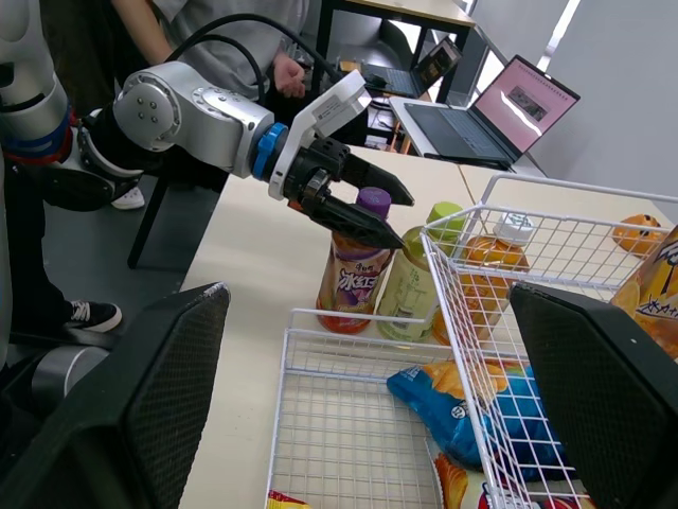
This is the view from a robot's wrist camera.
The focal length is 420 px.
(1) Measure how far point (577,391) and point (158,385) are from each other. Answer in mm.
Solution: 73 millimeters.
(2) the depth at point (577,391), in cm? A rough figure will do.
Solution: 8 centimeters.
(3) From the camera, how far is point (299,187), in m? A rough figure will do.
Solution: 0.33 meters.
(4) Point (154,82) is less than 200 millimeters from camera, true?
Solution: No.
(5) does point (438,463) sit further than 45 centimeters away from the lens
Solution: No.
